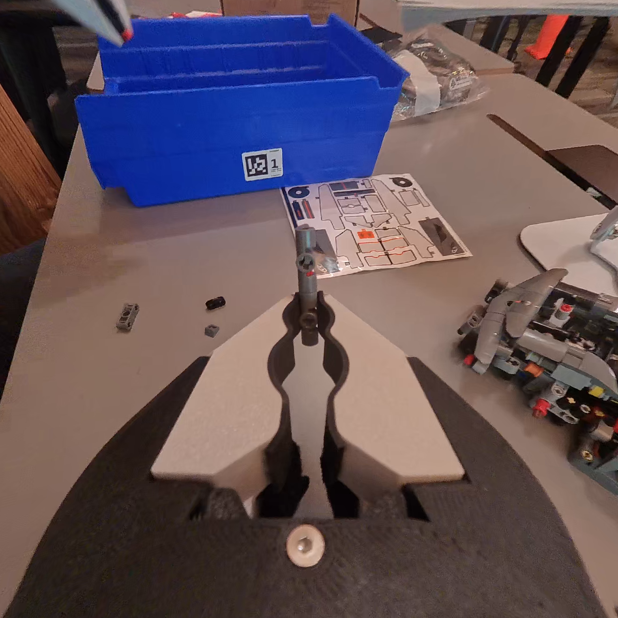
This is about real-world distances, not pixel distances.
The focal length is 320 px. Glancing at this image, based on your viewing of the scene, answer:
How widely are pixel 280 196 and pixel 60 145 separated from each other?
721mm

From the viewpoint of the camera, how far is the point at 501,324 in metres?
0.216

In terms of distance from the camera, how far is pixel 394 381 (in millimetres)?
85

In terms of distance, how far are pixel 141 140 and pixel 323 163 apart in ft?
0.576

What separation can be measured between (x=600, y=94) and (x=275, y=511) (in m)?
3.882

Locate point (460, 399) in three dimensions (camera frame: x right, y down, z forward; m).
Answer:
(0.039, 0.023, 0.080)

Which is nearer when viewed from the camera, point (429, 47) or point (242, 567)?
point (242, 567)

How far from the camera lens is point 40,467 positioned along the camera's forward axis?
0.594 feet

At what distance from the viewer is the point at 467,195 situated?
37.1 cm

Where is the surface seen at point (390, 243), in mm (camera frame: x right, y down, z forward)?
(80, -63, 316)

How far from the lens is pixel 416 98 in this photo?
0.455 m

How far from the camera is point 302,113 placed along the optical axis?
0.987 feet

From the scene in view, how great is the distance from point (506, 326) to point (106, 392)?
0.880 feet

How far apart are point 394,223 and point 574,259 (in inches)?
6.73

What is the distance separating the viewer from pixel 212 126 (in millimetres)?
288

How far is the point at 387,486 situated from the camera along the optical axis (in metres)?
0.063

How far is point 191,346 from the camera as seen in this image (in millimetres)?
235

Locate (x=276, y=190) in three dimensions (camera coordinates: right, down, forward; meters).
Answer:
(-0.035, -0.131, 0.364)

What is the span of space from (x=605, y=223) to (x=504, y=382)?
0.192m
